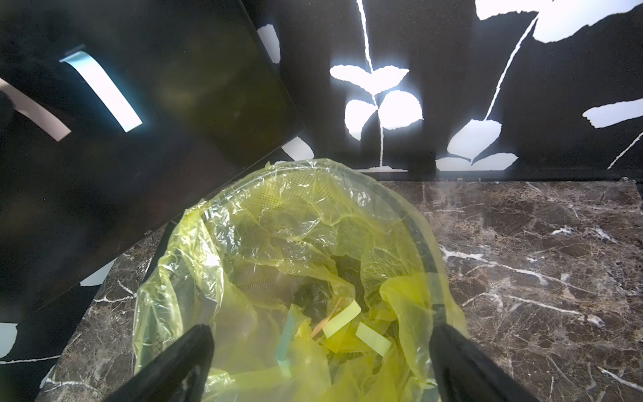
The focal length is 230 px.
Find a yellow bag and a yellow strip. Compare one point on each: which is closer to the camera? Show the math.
Yellow bag: pixel (306, 239), depth ≈ 31.8 cm
Yellow strip: pixel (349, 313), depth ≈ 35.2 cm
Compare the depths: 31.8 < 35.2
Closer to the camera: yellow bag
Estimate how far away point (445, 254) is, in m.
0.401
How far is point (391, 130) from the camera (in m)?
0.441
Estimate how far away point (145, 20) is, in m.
0.205
